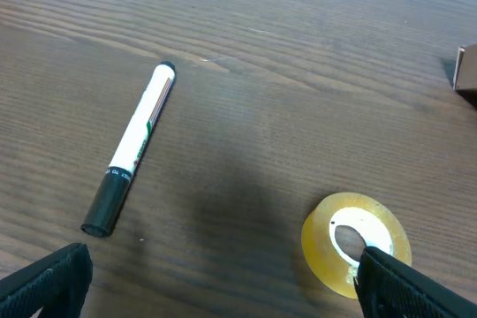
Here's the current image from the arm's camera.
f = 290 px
the marker seen at <101, 219> left/right of gripper: left
depth of the marker seen at <101, 219> (mm): 156
